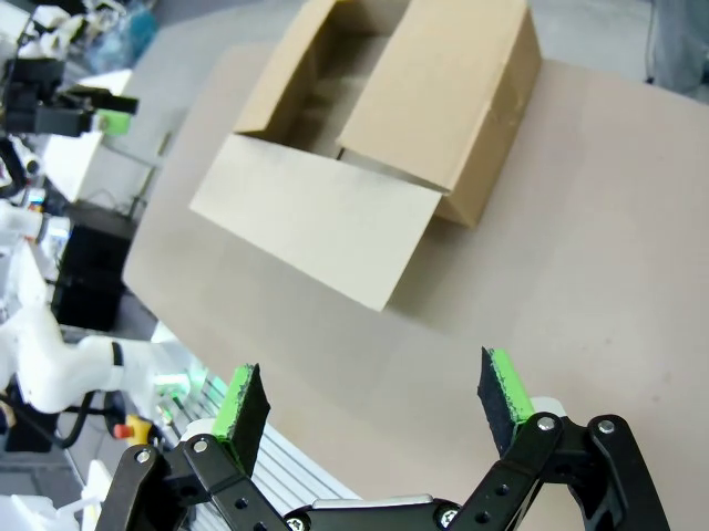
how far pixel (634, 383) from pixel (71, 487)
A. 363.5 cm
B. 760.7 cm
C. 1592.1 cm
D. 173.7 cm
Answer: A. 363.5 cm
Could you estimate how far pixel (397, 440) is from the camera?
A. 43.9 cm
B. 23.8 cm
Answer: A. 43.9 cm
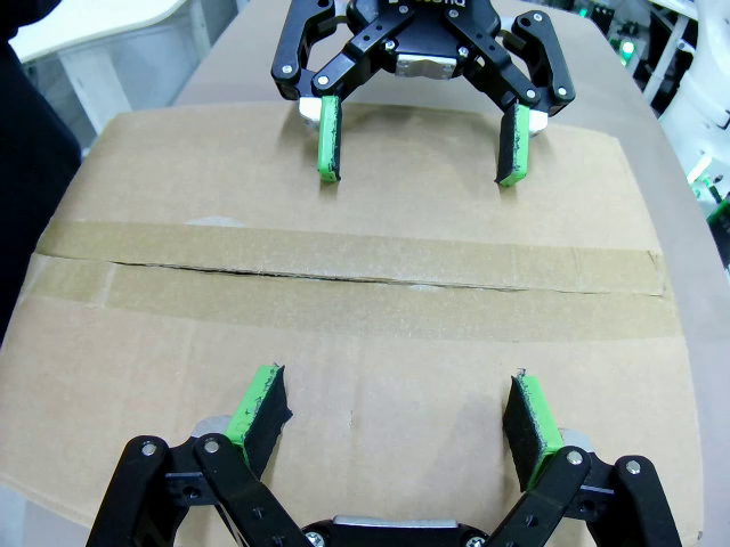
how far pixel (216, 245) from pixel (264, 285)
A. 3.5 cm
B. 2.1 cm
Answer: A. 3.5 cm
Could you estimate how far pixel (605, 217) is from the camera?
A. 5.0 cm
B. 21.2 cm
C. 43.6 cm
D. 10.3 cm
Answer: B. 21.2 cm
